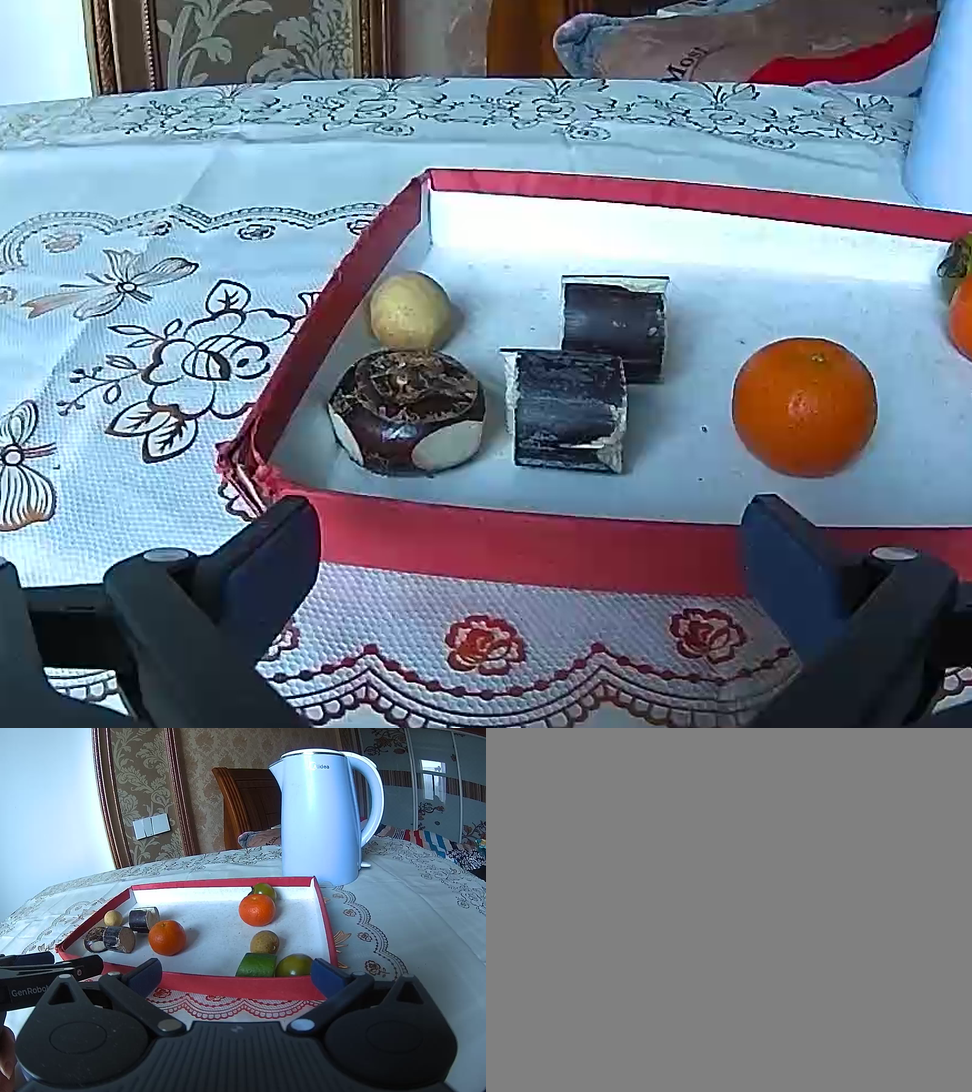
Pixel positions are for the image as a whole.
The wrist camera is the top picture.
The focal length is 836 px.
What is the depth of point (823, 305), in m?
0.32
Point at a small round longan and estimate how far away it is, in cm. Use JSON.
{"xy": [410, 311], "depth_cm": 26.5}
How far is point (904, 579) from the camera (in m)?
0.09
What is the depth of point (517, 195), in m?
0.34
